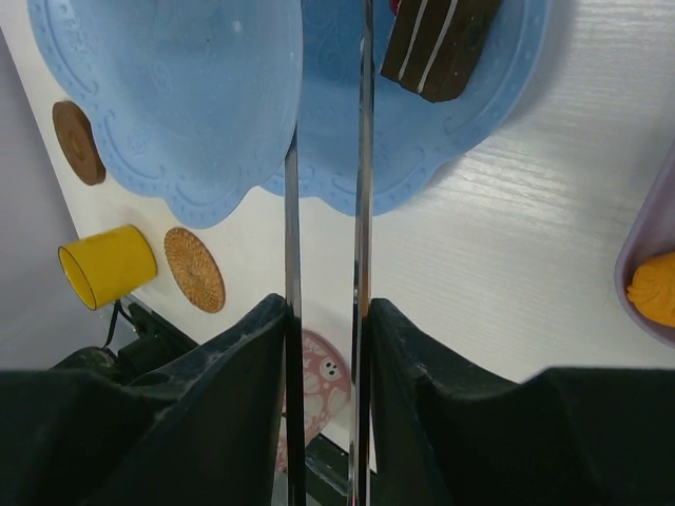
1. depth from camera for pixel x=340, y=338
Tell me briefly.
The estimated depth of pixel x=340, y=338 from the camera is 35 centimeters.
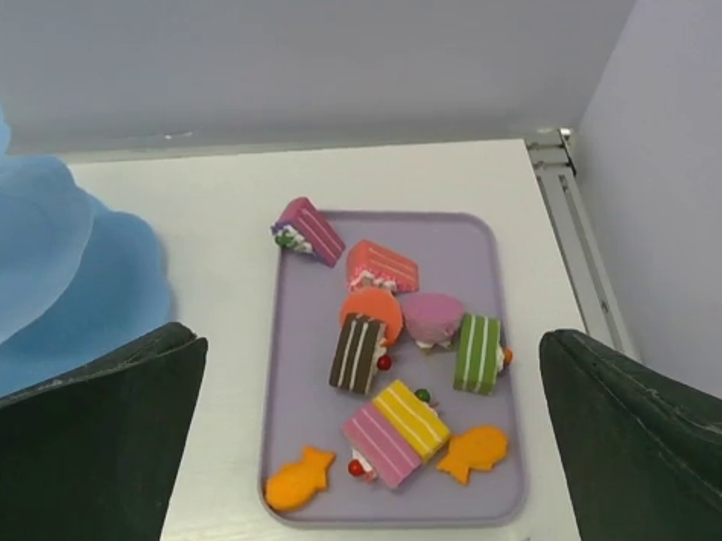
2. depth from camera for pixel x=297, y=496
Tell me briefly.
The estimated depth of pixel x=297, y=496 from the camera is 47 centimeters.
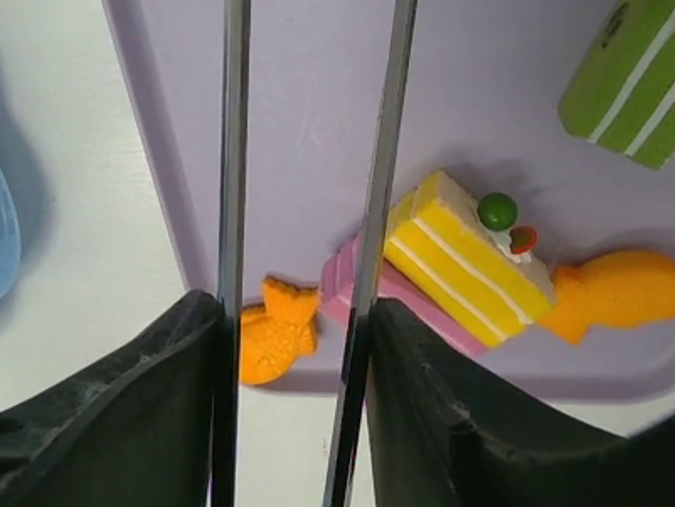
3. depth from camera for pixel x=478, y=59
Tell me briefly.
The estimated depth of pixel x=478, y=59 from the camera is 23 centimeters.
